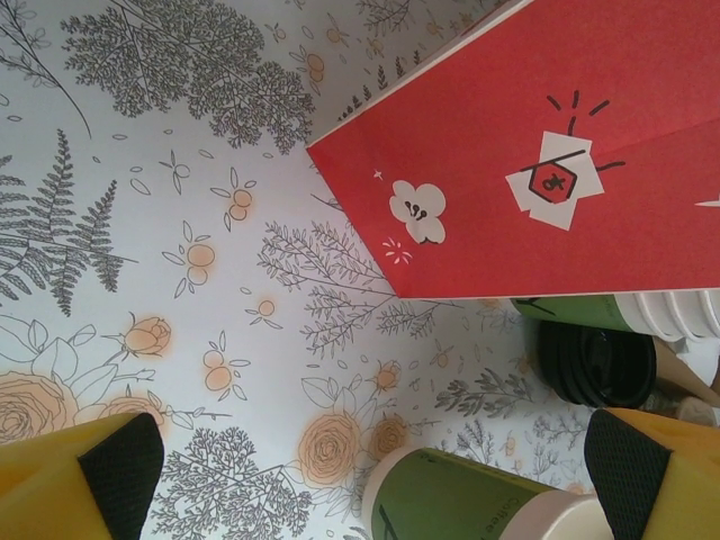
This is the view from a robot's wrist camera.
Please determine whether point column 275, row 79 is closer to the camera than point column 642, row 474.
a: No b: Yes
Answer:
a
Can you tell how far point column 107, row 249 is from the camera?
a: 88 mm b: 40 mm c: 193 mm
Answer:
c
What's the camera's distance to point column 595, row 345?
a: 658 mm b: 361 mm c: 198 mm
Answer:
b
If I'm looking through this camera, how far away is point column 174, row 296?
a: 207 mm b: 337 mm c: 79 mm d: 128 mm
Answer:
a
